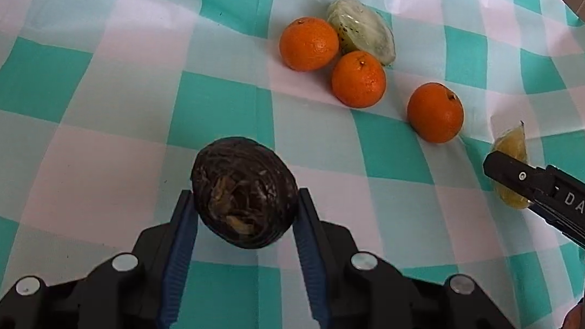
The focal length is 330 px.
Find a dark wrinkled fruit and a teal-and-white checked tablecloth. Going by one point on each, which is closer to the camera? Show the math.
Dark wrinkled fruit: pixel (244, 192), depth ≈ 10.7 cm
Teal-and-white checked tablecloth: pixel (31, 44), depth ≈ 17.9 cm
Depths: 10.7 < 17.9
Closer to the camera: dark wrinkled fruit
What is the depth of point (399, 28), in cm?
27.7
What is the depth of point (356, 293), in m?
0.067
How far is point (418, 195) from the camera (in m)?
0.185
